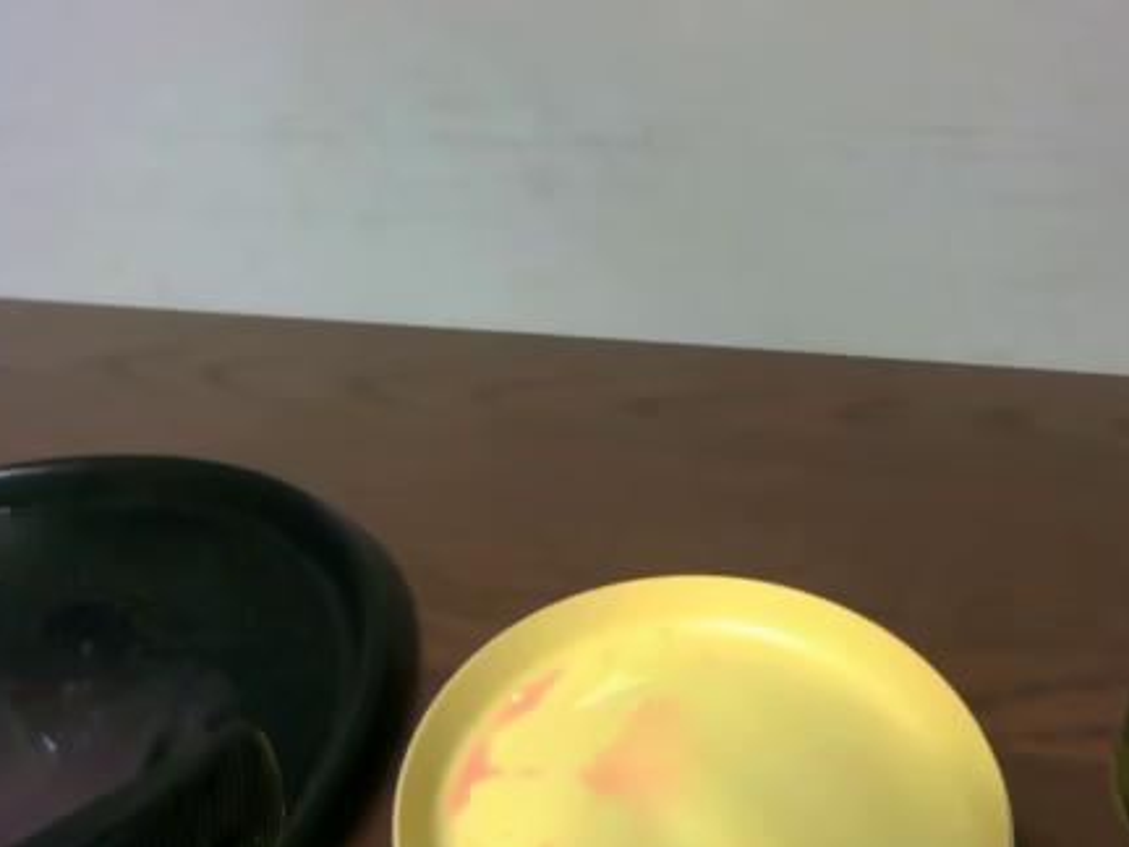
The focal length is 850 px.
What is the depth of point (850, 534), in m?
0.423
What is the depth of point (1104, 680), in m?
0.337
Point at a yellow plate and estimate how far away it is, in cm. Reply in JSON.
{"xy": [699, 772], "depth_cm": 28.7}
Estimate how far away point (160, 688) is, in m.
0.327
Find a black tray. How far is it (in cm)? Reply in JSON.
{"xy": [176, 558], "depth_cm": 39.7}
